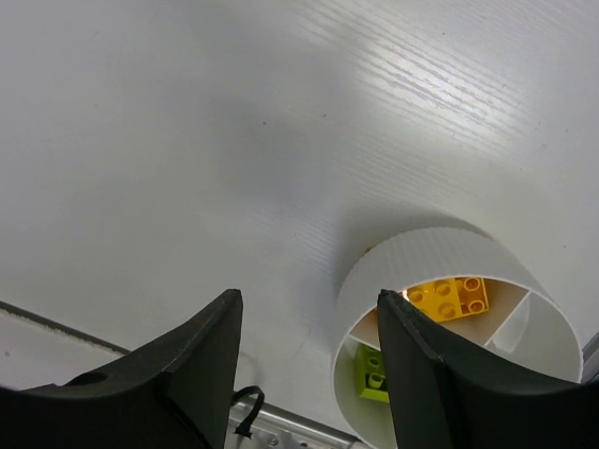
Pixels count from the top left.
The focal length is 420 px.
Camera-wise, the metal bracket at pixel <288, 445> or the white dish at pixel <437, 256>, which is closer?
[a] the metal bracket
[b] the white dish
[b] the white dish
is the yellow lego at pixel <449, 296> closer than 0.38 metres to the camera
[a] Yes
[b] No
[a] Yes
Camera-to-lime lego at pixel <371, 373> range?
[a] 0.294 metres
[b] 0.139 metres
[a] 0.294 metres
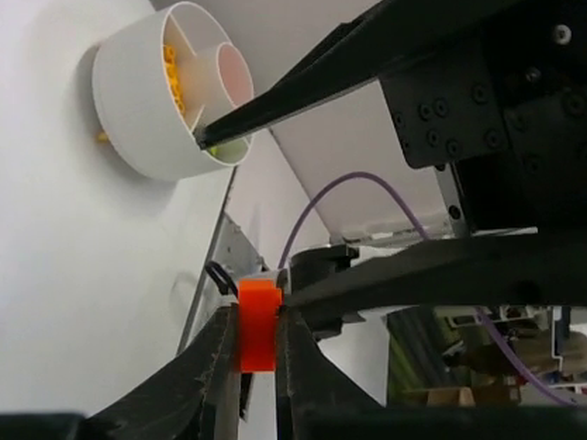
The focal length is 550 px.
Camera-wise, the small red-orange lego at pixel <259, 325> or the spot at <93, 163>, which is closer?
[a] the spot at <93, 163>
[b] the small red-orange lego at pixel <259, 325>
[b] the small red-orange lego at pixel <259, 325>
is the spot at <89, 124> closer than 0.8 metres to the camera
[a] Yes
[b] No
[a] Yes
Camera-to-spot at <539, 110> range?
[a] 0.251 metres
[b] 0.384 metres
[c] 0.107 metres
[d] 0.164 metres
[d] 0.164 metres
